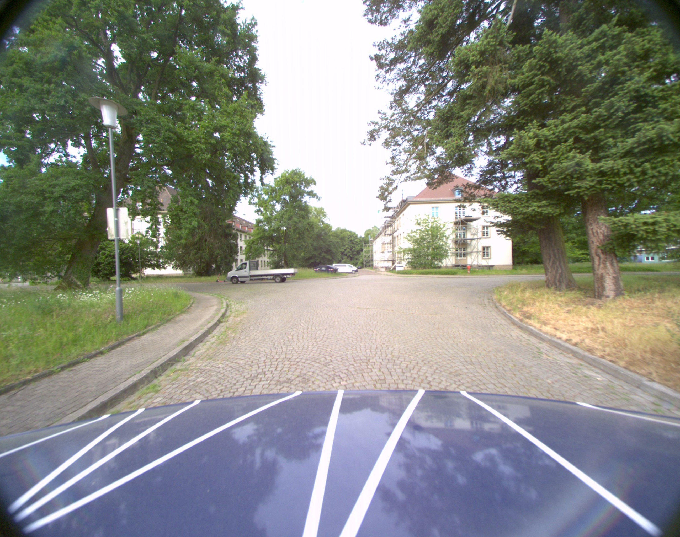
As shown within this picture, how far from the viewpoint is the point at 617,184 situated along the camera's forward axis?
525 cm

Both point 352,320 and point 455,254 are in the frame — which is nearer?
point 352,320

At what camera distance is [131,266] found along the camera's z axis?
31210 mm

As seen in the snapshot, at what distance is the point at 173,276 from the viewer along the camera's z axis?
120 feet

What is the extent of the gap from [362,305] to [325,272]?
2422 cm

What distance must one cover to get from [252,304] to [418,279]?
18.4 metres

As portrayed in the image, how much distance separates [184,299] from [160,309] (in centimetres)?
252

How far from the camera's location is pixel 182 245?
46.4 feet

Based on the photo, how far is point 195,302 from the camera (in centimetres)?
1175

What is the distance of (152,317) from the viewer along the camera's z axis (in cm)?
690

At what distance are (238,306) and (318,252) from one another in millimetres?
52143

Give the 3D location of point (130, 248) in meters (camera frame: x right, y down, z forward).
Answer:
(-27.33, -2.97, 30.91)

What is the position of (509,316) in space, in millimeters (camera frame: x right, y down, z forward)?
(5063, 1366, 7199)

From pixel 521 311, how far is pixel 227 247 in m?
34.9

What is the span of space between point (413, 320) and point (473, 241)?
3898cm

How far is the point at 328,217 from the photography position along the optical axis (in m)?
77.1

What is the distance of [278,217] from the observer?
150ft

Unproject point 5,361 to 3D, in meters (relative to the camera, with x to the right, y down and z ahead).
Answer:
(-5.09, 1.36, 3.62)

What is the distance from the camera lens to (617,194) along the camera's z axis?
5351 mm

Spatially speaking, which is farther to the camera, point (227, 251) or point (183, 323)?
point (227, 251)

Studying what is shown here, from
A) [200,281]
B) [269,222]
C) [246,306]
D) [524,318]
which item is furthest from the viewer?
[269,222]

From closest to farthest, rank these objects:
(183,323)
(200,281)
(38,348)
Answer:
(38,348)
(183,323)
(200,281)

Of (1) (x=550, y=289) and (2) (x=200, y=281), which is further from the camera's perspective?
(2) (x=200, y=281)
